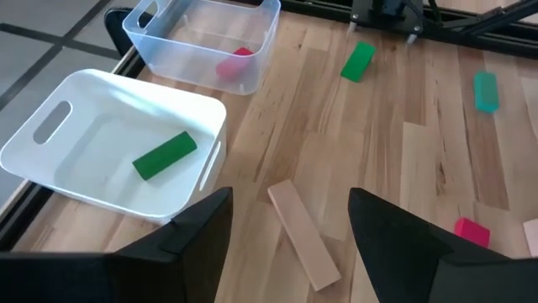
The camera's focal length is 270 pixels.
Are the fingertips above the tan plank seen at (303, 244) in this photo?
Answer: Yes.
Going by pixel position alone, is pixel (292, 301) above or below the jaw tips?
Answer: Pixel (292, 301) appears below the jaw tips in the image.
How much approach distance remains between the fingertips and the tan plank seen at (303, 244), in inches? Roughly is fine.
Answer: About 6 in along the axis.
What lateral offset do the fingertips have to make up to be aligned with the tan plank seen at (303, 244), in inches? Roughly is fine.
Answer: Just about 1 in to the right.
